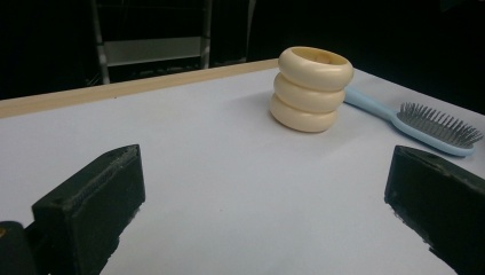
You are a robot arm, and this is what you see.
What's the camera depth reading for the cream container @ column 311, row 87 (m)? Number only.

0.316

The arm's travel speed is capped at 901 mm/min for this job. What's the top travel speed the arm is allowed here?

901 mm/min

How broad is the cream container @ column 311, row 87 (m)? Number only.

0.101

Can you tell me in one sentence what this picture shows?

A gripper's two dark jaws frame a white tabletop holding a cream-colored ringed, hollow object and a light blue hairbrush.

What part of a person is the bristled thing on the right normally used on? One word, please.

Hair

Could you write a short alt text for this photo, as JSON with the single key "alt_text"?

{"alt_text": "View between two dark gripper jaws of a white table with a cream ringed object and a blue brush"}

